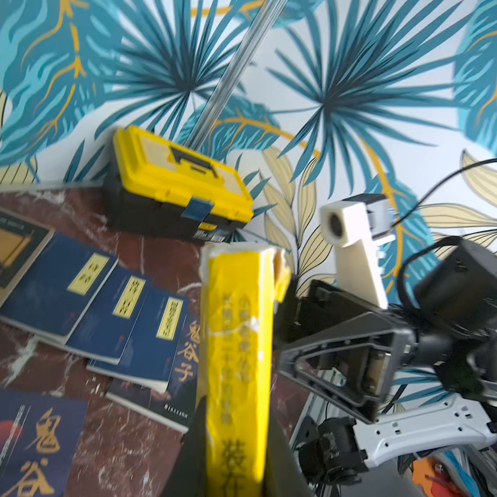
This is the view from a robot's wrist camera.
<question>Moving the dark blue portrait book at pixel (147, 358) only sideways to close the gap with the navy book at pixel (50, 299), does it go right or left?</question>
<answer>left</answer>
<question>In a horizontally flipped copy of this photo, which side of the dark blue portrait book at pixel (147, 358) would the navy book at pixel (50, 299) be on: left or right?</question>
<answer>right</answer>
